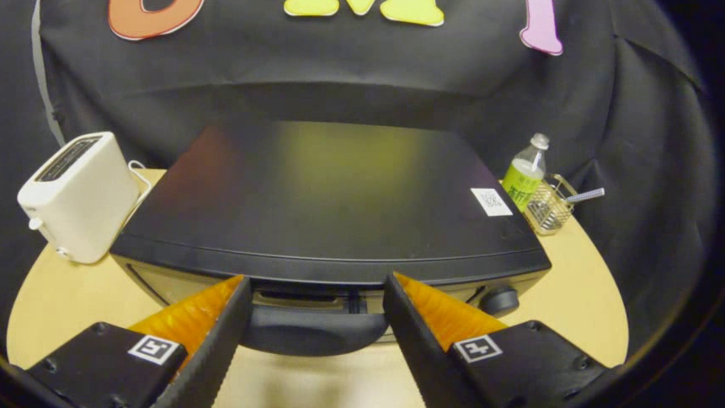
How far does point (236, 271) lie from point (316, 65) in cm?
48.6

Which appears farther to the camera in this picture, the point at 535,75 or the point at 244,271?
the point at 535,75

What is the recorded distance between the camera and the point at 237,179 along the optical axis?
20.5 centimetres

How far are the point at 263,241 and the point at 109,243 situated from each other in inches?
14.55

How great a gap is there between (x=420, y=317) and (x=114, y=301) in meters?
0.396

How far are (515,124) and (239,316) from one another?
0.773 metres

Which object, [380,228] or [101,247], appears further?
[101,247]

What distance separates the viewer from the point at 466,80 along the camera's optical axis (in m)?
0.531

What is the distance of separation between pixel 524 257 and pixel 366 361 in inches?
8.35

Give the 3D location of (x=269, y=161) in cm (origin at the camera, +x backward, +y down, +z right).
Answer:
(-23.0, -4.3, -8.3)

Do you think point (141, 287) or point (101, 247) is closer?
point (141, 287)

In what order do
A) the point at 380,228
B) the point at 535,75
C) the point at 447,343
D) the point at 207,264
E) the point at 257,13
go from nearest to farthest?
the point at 447,343 < the point at 207,264 < the point at 380,228 < the point at 257,13 < the point at 535,75

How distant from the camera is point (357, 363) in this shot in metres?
0.257

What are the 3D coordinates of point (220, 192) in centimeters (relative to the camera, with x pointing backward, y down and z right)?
(-18.9, -0.8, -10.9)

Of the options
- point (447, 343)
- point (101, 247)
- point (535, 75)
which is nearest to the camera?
point (447, 343)

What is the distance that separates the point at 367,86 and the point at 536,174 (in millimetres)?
384

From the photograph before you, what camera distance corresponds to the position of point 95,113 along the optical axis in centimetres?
38.8

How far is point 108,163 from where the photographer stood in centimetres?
28.2

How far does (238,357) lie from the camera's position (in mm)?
236

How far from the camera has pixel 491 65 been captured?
0.507 metres

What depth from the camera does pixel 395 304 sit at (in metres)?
0.130

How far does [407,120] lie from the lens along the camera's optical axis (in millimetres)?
581

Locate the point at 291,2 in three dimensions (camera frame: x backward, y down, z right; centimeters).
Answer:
(-36.4, -43.7, -11.7)
